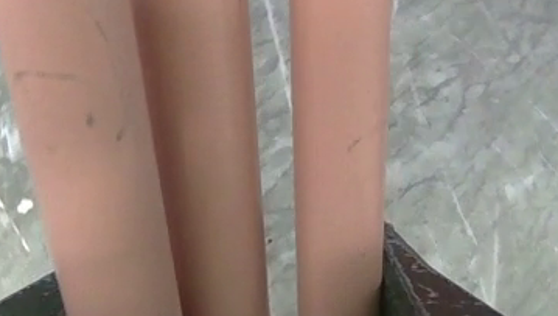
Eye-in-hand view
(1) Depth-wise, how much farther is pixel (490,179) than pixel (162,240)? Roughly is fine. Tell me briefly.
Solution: Pixel (490,179) is farther by 285 millimeters.
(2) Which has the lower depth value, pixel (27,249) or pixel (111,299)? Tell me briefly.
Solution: Pretty sure it's pixel (111,299).
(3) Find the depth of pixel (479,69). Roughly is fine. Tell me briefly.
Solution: Somewhere near 401 millimeters.
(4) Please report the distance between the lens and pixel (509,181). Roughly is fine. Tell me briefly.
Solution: I'd say 372 millimeters.
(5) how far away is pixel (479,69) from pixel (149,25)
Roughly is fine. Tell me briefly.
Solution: 347 millimeters
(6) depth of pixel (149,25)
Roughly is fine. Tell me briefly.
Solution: 84 millimeters from the camera.
